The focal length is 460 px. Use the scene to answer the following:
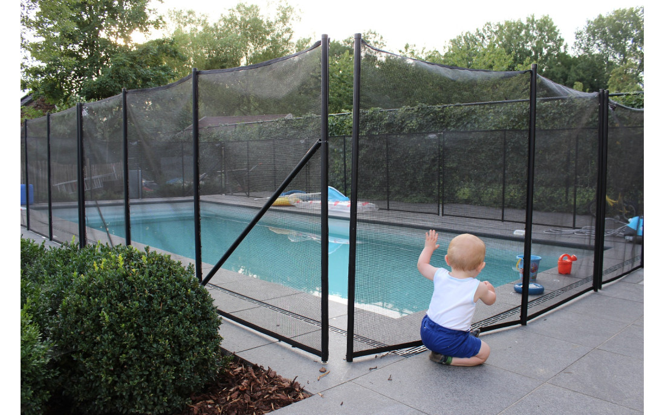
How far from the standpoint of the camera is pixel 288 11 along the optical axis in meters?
43.2

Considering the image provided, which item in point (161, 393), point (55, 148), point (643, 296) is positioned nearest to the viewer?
point (161, 393)

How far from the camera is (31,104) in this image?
2391 cm

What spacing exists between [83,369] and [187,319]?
556 millimetres

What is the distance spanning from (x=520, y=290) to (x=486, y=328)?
122 centimetres

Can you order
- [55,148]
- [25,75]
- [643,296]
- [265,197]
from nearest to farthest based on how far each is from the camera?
[265,197]
[643,296]
[55,148]
[25,75]

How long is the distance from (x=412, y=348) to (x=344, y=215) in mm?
2536

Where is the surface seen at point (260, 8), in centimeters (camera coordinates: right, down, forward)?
(-673, -1857, 4288)

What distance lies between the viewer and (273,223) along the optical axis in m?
3.80

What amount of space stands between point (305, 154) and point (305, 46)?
39.8 meters

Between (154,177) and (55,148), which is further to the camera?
(55,148)

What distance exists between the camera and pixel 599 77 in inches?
1531

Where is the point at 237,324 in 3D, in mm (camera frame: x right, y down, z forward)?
(-848, 1039, 4102)

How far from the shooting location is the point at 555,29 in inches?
1731

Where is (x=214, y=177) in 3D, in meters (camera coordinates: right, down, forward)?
(-1.12, -0.29, 4.36)

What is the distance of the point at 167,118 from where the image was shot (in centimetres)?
487

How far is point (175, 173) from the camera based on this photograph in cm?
486

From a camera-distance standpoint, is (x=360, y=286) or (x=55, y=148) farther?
(x=55, y=148)

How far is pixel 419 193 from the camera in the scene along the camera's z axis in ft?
11.7

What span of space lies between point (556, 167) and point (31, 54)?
14.1 meters

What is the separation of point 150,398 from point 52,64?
18826 mm

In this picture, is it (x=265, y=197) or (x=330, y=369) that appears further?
(x=265, y=197)

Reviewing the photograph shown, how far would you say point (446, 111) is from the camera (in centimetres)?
369
